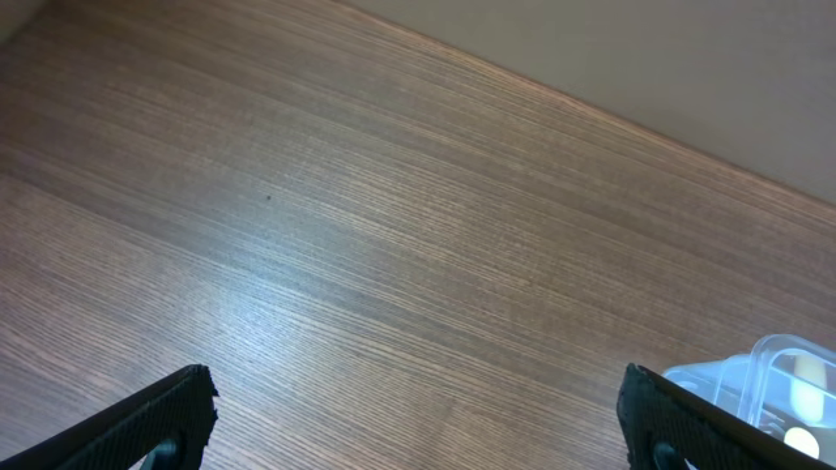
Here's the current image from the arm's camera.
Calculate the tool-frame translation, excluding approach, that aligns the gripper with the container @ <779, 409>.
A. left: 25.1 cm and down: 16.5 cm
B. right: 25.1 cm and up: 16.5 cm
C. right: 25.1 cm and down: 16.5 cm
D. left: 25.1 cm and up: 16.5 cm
C

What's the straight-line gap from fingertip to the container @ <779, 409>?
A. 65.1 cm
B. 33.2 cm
B

